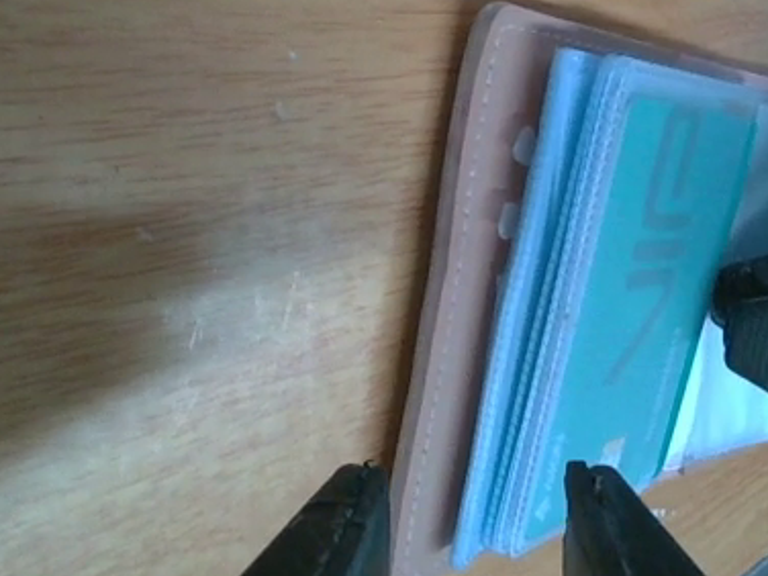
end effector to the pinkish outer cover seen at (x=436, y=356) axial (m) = 0.04
